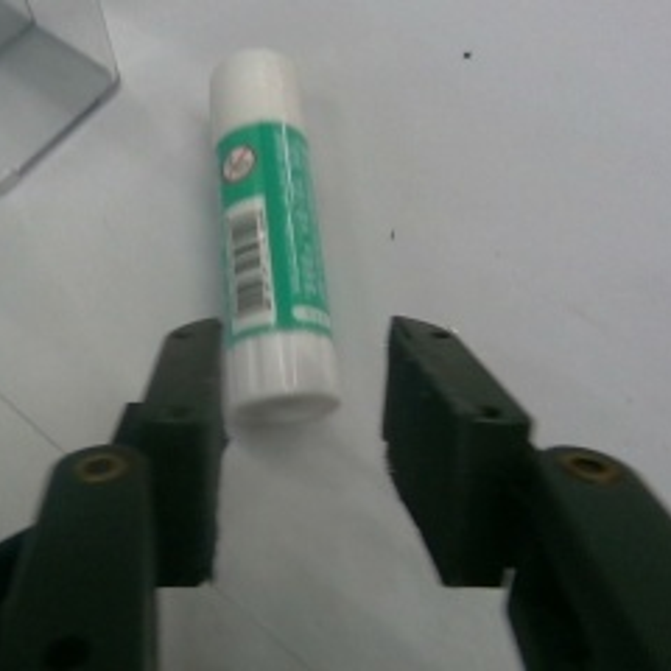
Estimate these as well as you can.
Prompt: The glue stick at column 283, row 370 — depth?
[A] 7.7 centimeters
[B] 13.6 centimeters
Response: B

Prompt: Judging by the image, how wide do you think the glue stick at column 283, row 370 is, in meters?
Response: 0.022 meters

